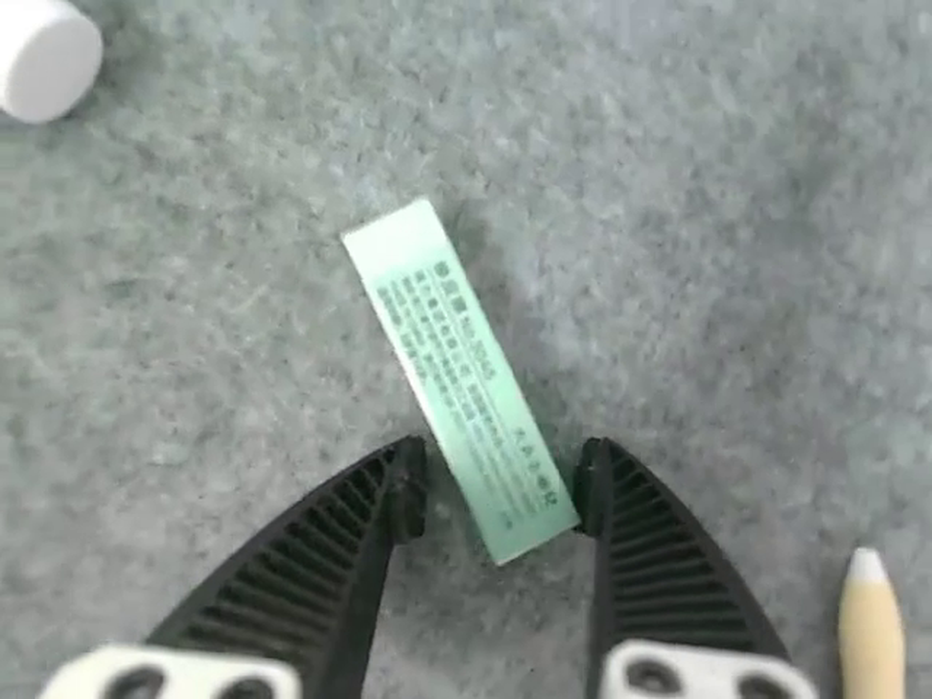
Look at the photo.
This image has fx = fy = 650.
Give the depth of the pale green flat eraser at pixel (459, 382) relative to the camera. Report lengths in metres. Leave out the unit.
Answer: 0.116
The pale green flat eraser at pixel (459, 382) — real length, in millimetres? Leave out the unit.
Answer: 65
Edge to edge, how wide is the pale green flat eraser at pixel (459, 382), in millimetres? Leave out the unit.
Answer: 17
